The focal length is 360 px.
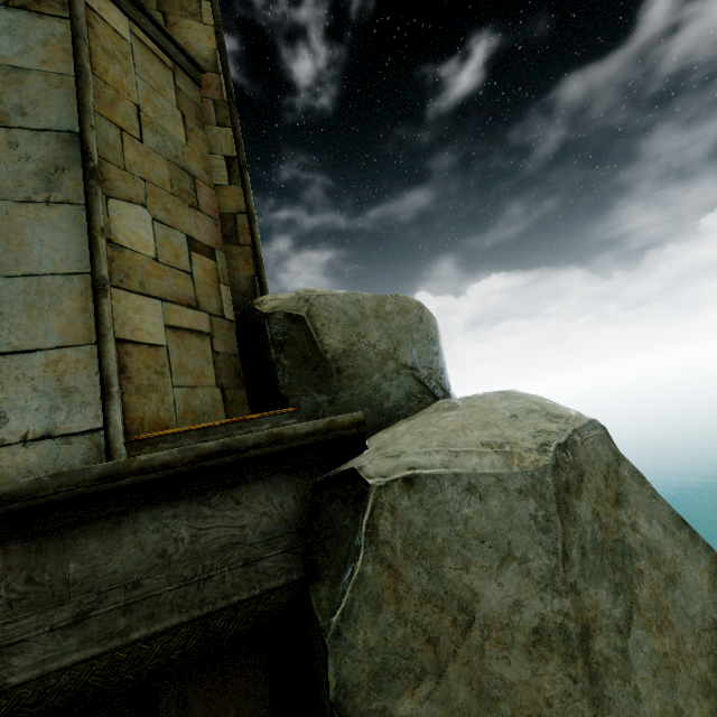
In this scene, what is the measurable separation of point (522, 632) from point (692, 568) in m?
1.67

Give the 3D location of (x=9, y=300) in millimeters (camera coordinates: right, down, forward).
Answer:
(-2274, -376, 2336)

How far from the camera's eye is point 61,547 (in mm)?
2070

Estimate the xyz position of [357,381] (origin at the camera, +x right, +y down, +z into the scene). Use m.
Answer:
(-0.01, 0.23, 3.56)

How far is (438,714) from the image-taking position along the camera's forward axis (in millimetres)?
1936

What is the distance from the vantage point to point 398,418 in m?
3.82

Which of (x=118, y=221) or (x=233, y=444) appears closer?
(x=233, y=444)

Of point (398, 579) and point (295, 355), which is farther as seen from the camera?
point (295, 355)

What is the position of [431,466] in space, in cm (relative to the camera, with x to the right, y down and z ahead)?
(47, 69, 228)

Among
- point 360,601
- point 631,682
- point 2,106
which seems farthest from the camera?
point 2,106

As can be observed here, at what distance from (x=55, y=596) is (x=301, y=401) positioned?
2.03 meters

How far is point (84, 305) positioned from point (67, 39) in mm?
2293

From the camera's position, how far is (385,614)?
201cm

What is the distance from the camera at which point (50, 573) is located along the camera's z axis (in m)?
2.03

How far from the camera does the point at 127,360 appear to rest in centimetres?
278

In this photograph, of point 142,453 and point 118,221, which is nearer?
point 142,453

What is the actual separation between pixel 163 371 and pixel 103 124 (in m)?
2.25

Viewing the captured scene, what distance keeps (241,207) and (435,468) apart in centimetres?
388

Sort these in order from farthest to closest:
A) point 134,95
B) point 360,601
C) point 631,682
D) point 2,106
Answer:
point 134,95 > point 2,106 > point 631,682 > point 360,601

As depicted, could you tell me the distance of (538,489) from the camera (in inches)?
90.5

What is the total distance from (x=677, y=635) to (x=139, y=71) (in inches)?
266

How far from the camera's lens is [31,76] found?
273cm

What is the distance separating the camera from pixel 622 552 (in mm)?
2533
